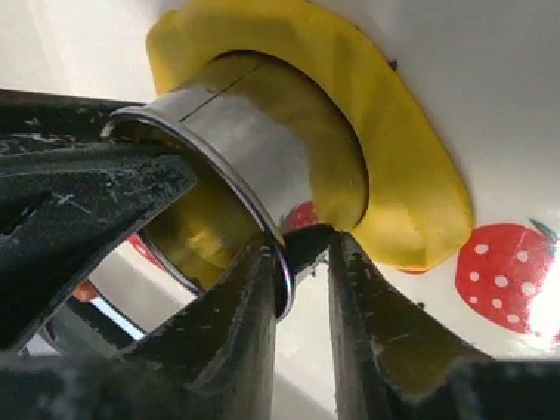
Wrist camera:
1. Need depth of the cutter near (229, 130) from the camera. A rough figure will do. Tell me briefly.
The camera is 133 millimeters from the cutter near (229, 130).
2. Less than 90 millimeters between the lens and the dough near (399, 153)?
No
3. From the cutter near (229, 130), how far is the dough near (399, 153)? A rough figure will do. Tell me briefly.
It comes to 36 millimeters.
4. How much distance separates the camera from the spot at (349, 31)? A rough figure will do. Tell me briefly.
The camera is 126 millimeters from the spot at (349, 31).
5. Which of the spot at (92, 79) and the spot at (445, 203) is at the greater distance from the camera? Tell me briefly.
The spot at (92, 79) lies farther out.
